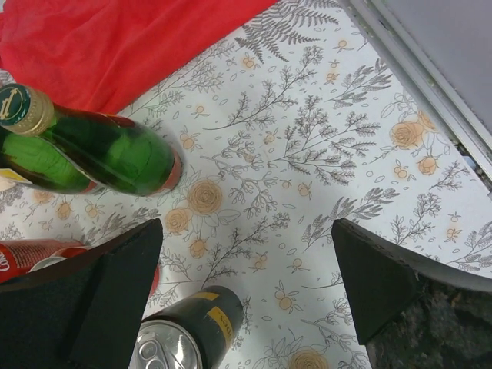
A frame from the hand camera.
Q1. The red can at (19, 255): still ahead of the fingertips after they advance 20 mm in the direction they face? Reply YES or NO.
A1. YES.

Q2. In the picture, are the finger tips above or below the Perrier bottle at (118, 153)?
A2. In the picture, the finger tips are below the Perrier bottle at (118, 153).

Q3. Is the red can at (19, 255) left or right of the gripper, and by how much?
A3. Something like 19.4 cm left.

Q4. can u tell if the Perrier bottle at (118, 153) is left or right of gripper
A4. left

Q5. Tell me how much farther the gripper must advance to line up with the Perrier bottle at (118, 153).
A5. Approximately 9.0 cm.

